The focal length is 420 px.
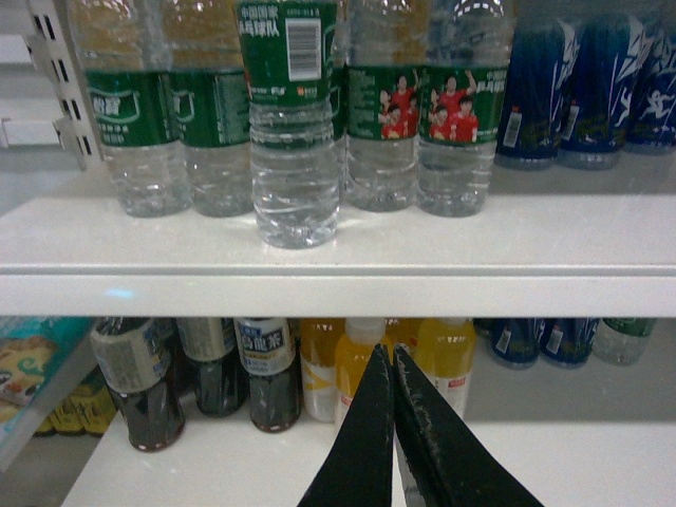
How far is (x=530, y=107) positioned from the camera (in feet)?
1.469

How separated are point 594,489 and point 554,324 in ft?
0.702

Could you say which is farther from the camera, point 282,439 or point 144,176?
point 282,439

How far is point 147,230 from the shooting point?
0.343m

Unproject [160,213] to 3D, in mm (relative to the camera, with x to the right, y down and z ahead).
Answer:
(-160, -43, 365)

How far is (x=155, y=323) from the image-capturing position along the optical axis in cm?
45.3

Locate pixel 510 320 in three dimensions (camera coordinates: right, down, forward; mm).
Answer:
(231, 80, 590)

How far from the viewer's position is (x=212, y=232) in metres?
0.338

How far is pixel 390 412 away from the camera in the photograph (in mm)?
75

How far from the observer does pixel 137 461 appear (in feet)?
1.608

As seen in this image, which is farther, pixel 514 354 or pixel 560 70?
pixel 514 354

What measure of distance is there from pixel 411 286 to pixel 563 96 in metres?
0.313

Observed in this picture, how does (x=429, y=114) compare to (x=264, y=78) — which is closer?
(x=264, y=78)

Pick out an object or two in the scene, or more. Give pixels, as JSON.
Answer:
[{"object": "water", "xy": [296, 137]}]

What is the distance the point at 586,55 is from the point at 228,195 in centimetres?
38.8

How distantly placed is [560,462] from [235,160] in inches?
19.28

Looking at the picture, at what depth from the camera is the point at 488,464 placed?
0.063m

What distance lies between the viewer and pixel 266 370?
18.34 inches
